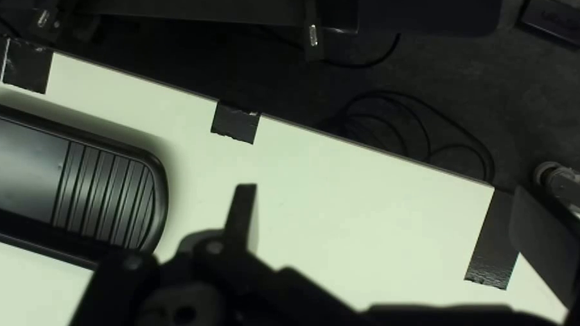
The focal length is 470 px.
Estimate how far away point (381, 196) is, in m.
0.535
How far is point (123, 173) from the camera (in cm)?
53.6
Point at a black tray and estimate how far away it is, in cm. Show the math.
Location: (49, 188)
Endpoints: (32, 250), (70, 127)
Size in the image = √((70 - 32)² + (250 - 127)²) = 129 px
Physical size ≈ 15.0 cm
Depth = focal length · physical size / size in the image = 470 · 15.0 / 129 = 54.7 cm
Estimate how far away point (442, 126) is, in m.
1.339
